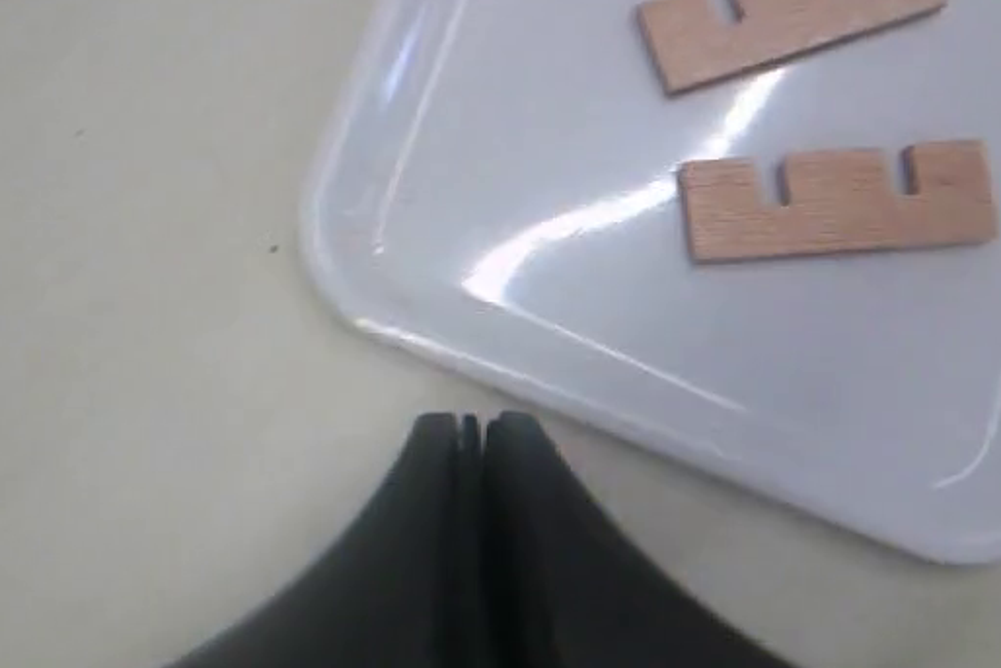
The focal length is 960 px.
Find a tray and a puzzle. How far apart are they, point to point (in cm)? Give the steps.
Tray: at (914, 398), depth ≈ 24.2 cm
Puzzle: at (840, 207), depth ≈ 24.8 cm
Difference across the image ≈ 5.1 cm
Depth difference = 24.8 - 24.2 = 0.6 cm
Distance = √(difference across the image² + depth difference²) = √(5.1² + 0.6²) = 5.1 cm
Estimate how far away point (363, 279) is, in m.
0.25
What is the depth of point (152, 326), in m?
0.25
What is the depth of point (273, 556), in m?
0.24
